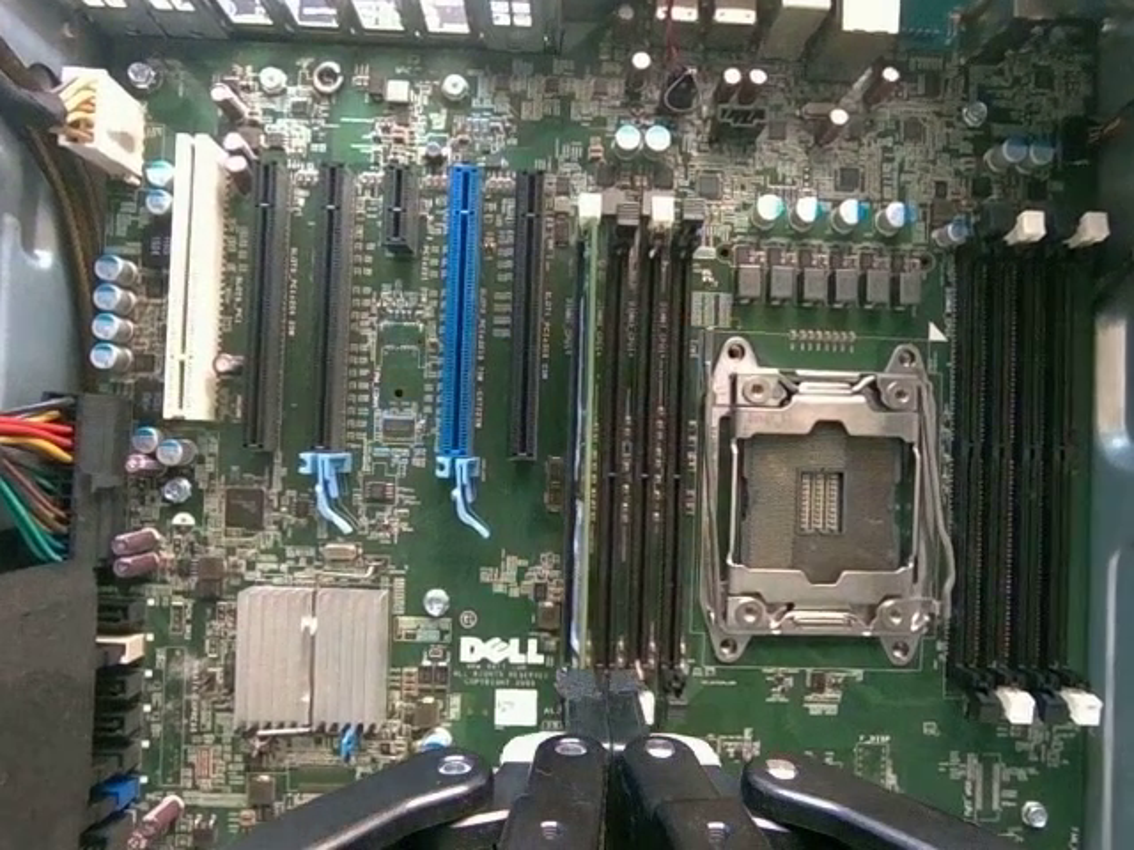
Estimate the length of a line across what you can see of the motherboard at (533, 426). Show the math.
Actual size ~ 30.9 cm
Edges: (137, 426), (1083, 426)
Size in the image = 1083 - 137 = 946 px
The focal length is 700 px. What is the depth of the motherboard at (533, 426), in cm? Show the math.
Depth = focal length * actual size / size in the image = 700 * 30.9 / 946 = 22.9 cm
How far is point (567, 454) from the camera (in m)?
0.225
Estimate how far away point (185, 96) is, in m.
0.225
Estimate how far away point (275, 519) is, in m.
0.223
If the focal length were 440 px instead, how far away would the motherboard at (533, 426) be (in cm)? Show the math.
Depth = focal length * actual size / size in the image = 440 * 30.9 / 946 = 14.4 cm
